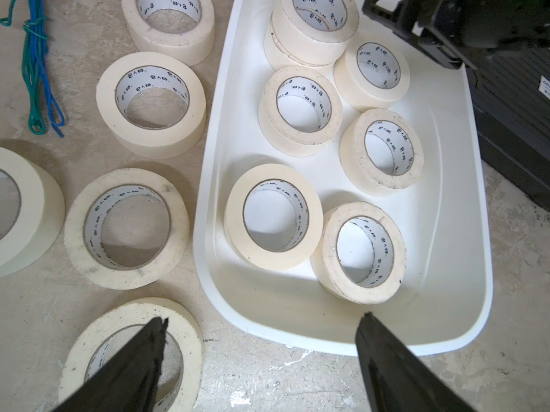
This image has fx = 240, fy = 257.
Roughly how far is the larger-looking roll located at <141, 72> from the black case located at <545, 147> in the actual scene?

59.2cm.

